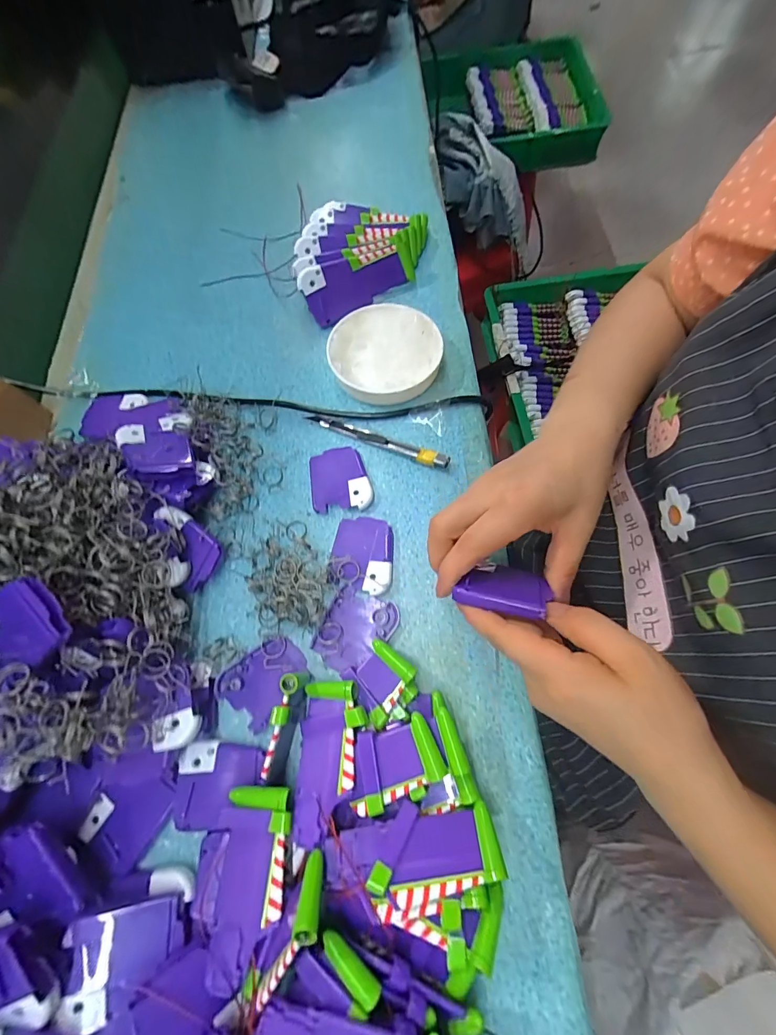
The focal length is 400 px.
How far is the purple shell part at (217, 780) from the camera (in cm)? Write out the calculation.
Edge pixels: (176, 781), (259, 781)
Actual span ≈ 5.6 cm
Apparent span = 259 − 176 = 83 px
Depth = focal length × actual span / apparent span = 400 × 5.6 / 83 = 27.0 cm
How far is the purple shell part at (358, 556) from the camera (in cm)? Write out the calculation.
Edge pixels: (370, 516), (370, 596)
Actual span ≈ 6.5 cm
Apparent span = 596 − 516 = 80 px
Depth = focal length × actual span / apparent span = 400 × 6.5 / 80 = 32.5 cm
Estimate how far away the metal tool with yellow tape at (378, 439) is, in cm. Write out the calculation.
Edge pixels: (306, 418), (449, 464)
Actual span ≈ 13.6 cm
Apparent span = √((449 − 306)² + (464 − 418)²) = 150 px
Depth = focal length × actual span / apparent span = 400 × 13.6 / 150 = 36.3 cm
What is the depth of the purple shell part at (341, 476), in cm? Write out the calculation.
Edge pixels: (346, 447), (345, 509)
Actual span ≈ 5.5 cm
Apparent span = √((346 − 345)² + (509 − 447)²) = 62 px
Depth = focal length × actual span / apparent span = 400 × 5.5 / 62 = 35.5 cm
